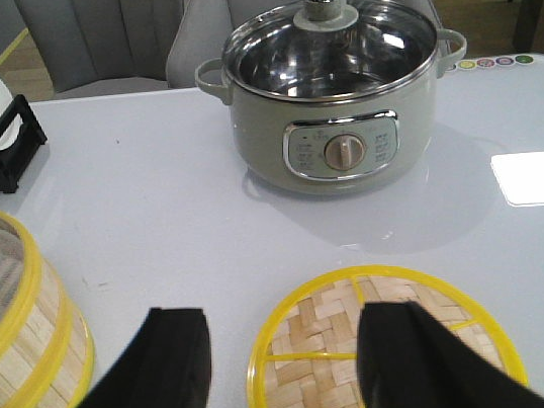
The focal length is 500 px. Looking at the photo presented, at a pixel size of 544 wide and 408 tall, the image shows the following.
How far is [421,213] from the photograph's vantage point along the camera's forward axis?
21.77 inches

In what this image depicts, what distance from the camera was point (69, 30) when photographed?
1.401 metres

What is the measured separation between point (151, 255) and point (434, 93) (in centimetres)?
36.0

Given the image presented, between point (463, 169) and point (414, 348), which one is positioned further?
point (463, 169)

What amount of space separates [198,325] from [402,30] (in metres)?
0.546

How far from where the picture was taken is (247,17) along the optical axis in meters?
0.892

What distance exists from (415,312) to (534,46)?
1.749 meters

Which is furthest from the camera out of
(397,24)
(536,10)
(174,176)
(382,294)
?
(536,10)

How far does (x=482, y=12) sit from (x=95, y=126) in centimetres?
259.8

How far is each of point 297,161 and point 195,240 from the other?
0.482 ft

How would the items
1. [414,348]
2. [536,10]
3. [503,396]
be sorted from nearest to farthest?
[503,396], [414,348], [536,10]

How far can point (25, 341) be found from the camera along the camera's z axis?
1.188 feet

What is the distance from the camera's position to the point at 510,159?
0.600 metres

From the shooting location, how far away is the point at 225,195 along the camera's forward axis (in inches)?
23.99

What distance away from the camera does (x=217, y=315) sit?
48.5 centimetres

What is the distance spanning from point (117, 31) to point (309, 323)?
124.1 centimetres

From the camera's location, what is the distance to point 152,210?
606 mm

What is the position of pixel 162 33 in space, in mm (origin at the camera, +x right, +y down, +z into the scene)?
(-294, -455, 1342)

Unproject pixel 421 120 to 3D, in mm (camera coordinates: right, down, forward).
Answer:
(160, -89, 535)

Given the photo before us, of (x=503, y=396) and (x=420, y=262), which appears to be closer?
(x=503, y=396)

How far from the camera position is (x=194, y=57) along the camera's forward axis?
854 millimetres

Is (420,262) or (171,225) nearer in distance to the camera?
(420,262)

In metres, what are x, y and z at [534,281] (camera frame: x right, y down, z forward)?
(0.247, 0.073, 0.473)
